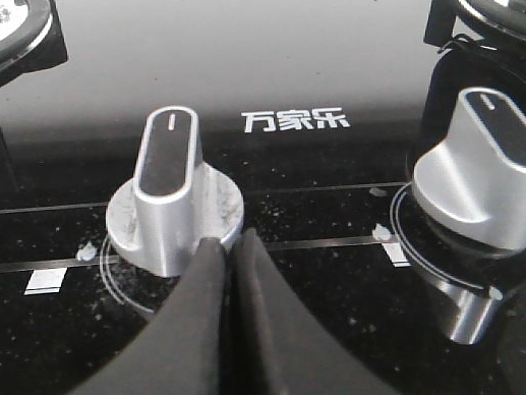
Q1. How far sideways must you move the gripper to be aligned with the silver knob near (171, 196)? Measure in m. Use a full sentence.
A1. The lateral move that lines the hand up with the silver knob near (171, 196) is 0.014 m to the left.

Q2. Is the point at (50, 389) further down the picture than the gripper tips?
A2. Yes.

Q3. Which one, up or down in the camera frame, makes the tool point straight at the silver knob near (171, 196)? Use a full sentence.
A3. For the fingers to point right at the silver knob near (171, 196), the wrist-cam view says move up.

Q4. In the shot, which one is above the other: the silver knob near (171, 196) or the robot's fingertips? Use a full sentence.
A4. The silver knob near (171, 196) appears above the robot's fingertips in the shot.

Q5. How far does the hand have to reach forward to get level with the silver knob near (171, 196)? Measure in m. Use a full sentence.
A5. Counting only the direction the gripper points, the silver knob near (171, 196) is ahead of the jaw tips by 0.016 m.

